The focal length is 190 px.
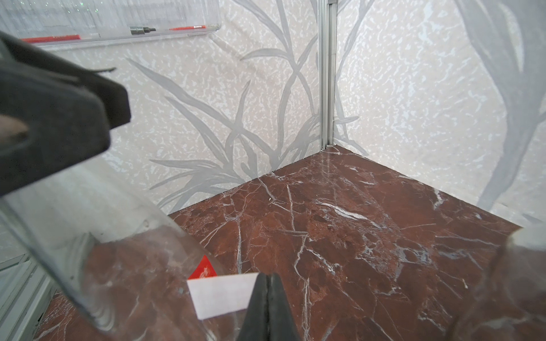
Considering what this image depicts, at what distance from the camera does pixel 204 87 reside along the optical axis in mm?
451

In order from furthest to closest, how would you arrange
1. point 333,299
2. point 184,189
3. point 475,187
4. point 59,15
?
1. point 184,189
2. point 475,187
3. point 59,15
4. point 333,299

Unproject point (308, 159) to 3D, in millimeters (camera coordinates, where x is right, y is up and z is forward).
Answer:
(123, 34, 561)

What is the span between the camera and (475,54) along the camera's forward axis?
0.993ft

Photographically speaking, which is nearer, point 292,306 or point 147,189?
point 292,306

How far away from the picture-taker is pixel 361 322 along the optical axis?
0.229 meters

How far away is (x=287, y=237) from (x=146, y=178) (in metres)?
0.365

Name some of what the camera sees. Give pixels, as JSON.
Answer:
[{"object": "white paper label", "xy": [221, 295]}]

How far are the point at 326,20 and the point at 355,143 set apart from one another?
1.022 feet

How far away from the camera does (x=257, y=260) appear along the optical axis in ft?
1.043

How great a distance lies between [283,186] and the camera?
1.552 ft

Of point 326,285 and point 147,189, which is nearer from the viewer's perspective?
point 326,285

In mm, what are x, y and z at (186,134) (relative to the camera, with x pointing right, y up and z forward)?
(-197, 86, 471)

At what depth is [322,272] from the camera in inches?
11.21

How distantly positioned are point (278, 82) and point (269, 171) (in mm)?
247

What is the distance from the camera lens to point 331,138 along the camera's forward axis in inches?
25.04

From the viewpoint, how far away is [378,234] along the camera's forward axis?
0.323 metres

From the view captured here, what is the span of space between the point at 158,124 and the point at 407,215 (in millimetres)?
538
